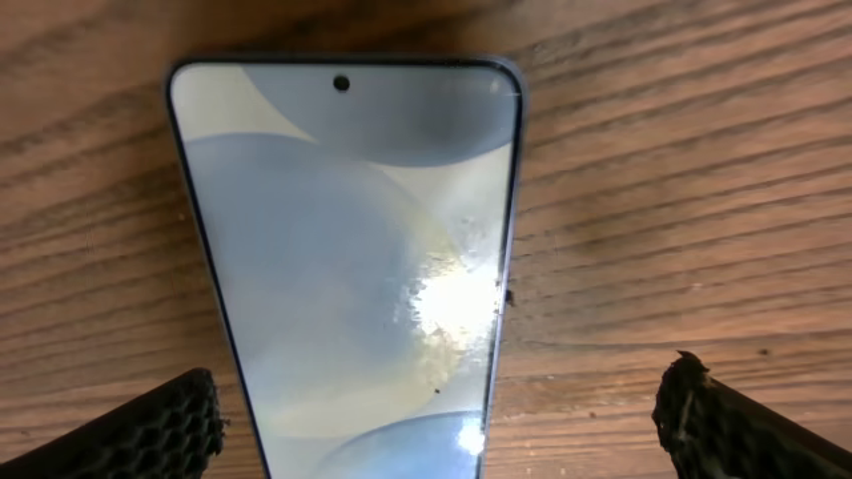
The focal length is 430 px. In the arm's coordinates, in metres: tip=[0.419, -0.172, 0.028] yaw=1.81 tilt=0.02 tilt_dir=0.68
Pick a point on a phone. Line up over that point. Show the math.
Phone: pixel (350, 153)
Going straight down, the gripper lands at: (423, 333)
Offset right in the picture ~ -0.015 m
Offset up in the picture ~ 0.048 m
Picture right, in the arm's axes = (cos(yaw), sin(yaw)) = (cos(1.81), sin(1.81)) = (-0.237, 0.972)
Picture up, in the arm's axes = (-sin(yaw), cos(yaw)) = (-0.972, -0.237)
Move = offset right * picture right + offset up * picture up = -0.015 * (-0.237, 0.972) + 0.048 * (-0.972, -0.237) = (-0.043, -0.026) m
New position = tip + move = (0.419, -0.172) + (-0.043, -0.026) = (0.376, -0.198) m
Distance to move = sqrt((-0.043)**2 + (-0.026)**2) = 0.050 m
Lined up before the move (within 0.02 m)? 0.050 >= 0.02, so no
